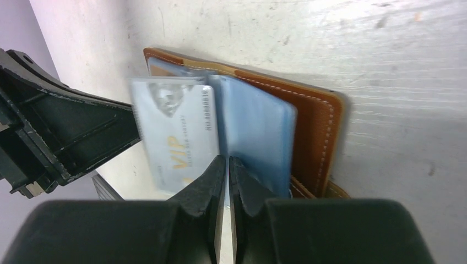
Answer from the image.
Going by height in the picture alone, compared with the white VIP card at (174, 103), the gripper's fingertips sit lower.
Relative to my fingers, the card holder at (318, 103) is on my right.
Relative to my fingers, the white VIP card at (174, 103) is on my left.
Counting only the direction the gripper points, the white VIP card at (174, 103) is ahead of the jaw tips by 2 centimeters.
